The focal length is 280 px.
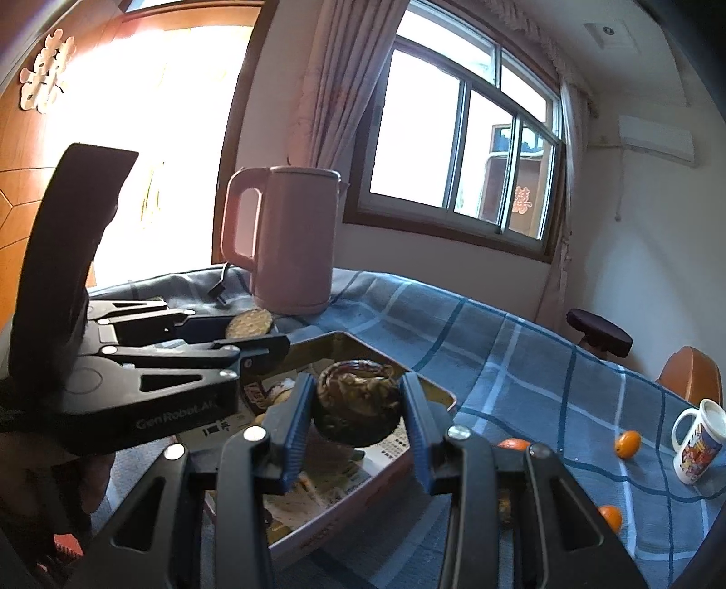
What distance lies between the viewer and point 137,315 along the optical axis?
0.131 m

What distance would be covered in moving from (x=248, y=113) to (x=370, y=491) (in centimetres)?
119.5

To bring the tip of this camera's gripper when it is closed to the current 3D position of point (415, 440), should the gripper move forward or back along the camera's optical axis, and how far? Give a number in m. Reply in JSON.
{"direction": "back", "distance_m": 0.046}

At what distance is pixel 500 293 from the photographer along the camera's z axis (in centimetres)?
178.6

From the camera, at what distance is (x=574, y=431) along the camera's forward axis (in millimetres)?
229

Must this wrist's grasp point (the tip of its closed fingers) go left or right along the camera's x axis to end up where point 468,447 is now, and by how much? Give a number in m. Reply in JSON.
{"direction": "right", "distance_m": 0.032}

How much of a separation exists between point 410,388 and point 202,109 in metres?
1.576

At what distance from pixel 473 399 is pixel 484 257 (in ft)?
5.032

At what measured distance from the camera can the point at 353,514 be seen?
0.133m

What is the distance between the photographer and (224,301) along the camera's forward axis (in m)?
0.419

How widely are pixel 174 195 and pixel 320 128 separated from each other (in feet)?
2.556

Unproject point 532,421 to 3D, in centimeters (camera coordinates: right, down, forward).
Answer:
(20.1, 12.6, 24.8)

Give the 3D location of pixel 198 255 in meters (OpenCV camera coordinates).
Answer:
(-0.674, -0.236, 1.051)

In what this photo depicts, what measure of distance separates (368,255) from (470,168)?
35.11 inches

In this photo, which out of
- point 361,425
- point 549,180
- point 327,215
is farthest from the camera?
point 549,180

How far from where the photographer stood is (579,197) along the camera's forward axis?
1.641 meters

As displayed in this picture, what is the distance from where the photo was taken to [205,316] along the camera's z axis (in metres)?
0.162

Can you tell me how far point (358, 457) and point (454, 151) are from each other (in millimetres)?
1602

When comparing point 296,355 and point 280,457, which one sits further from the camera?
point 296,355

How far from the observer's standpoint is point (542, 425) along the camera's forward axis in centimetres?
24.2

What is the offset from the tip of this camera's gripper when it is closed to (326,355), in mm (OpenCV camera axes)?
(-32, 14, 173)

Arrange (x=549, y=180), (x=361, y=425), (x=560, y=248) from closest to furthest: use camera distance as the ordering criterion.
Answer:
(x=361, y=425), (x=549, y=180), (x=560, y=248)

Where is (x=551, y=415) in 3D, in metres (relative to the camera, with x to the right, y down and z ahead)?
(0.238, 0.128, 0.256)

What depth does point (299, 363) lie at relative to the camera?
0.901ft

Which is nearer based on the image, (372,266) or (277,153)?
(277,153)

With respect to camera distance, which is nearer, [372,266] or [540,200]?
[372,266]

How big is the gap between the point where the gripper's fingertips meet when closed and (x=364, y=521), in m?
0.102
